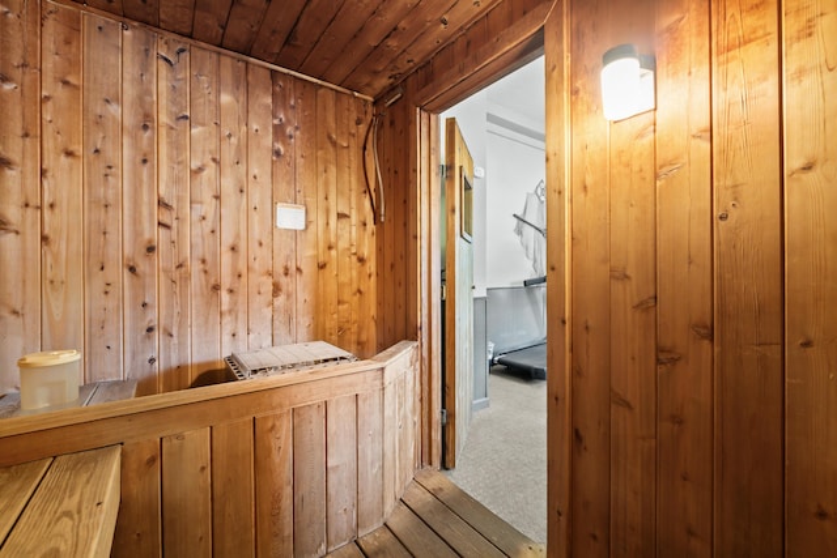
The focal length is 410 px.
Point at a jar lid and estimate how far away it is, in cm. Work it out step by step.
Pixel: (49, 358)
Endpoints: (17, 362), (80, 354)
Size in pixels = √((80 − 17)² + (362 − 354)²) = 64 px
Actual size ≈ 11.9 cm
Distance from the camera = focal length × actual size ÷ size in pixels = 410 × 11.9 ÷ 64 = 76.2 cm
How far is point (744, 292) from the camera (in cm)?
65.5
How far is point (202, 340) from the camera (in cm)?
110.8
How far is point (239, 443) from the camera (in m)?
0.83
